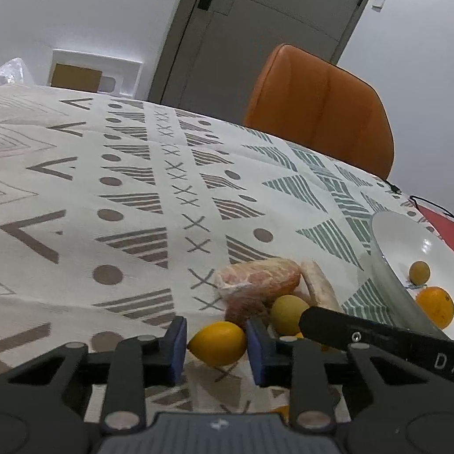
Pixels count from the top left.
Which of the two gets the smaller horizontal pixel coordinate, the yellow lemon-like fruit seen at 217,345 or the small yellow-green fruit seen at 286,311?
A: the small yellow-green fruit
B: the yellow lemon-like fruit
-> B
Moving from the yellow lemon-like fruit seen at 217,345 to the small yellow-green fruit seen at 286,311, does the horizontal pixel coordinate increase?
A: no
B: yes
-> B
